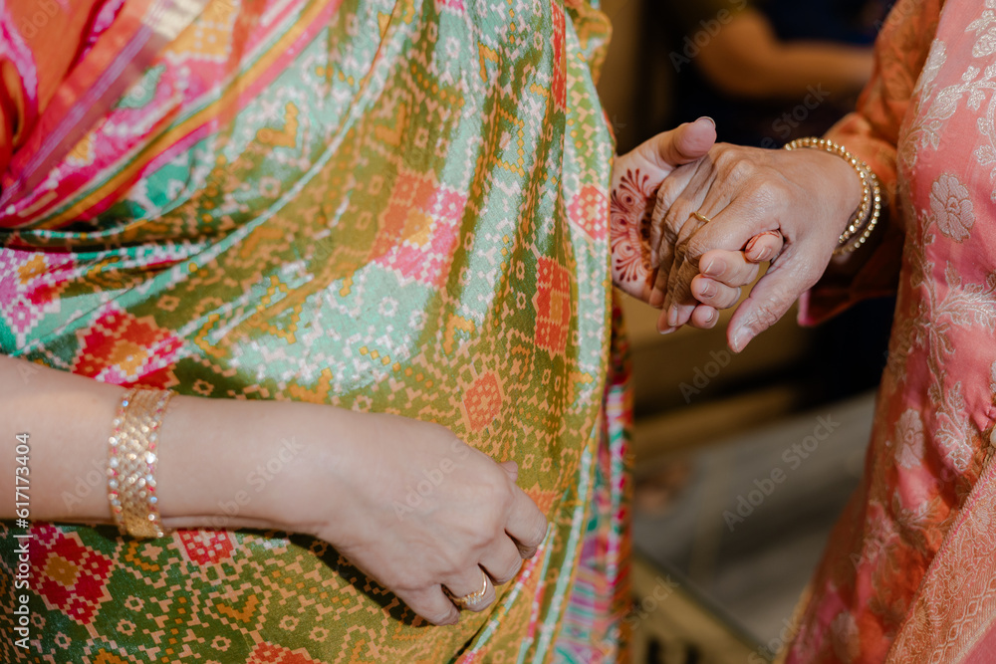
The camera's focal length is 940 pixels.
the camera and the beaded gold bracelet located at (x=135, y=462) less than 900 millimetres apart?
yes
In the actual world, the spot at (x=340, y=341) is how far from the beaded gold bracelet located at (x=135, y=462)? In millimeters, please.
104
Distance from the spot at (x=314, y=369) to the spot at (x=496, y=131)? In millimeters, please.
158
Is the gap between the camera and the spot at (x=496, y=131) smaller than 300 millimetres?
no
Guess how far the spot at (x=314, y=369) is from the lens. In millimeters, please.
444
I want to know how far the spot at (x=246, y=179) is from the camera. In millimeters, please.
411
